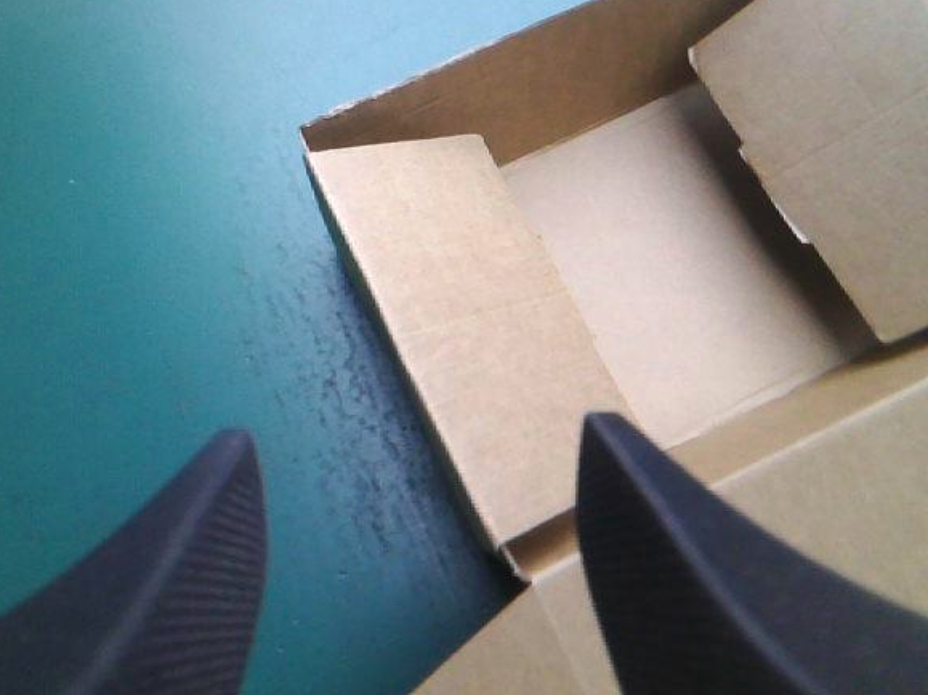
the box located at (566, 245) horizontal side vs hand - Right.
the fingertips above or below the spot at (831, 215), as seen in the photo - Below.
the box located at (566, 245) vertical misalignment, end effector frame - 3 inches down.
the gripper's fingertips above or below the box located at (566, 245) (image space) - Below.
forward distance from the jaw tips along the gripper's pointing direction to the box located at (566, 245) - 12 inches.
